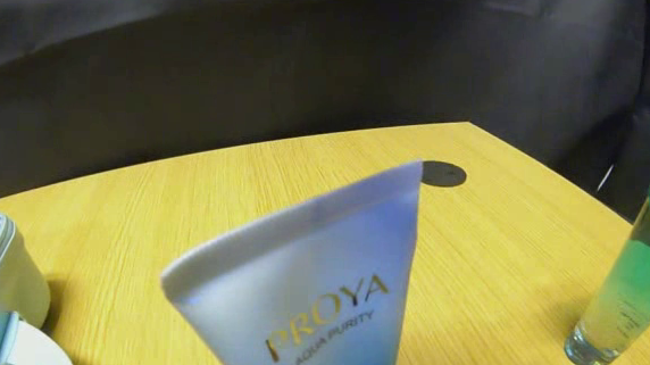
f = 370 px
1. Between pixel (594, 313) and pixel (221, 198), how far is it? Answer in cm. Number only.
27.8
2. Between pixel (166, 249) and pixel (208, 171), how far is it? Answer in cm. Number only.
12.3
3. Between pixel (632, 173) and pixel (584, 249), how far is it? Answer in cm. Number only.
42.8
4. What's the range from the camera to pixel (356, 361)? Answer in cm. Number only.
7.1
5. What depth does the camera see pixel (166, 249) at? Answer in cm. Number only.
23.2
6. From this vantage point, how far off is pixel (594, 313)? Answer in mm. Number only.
128
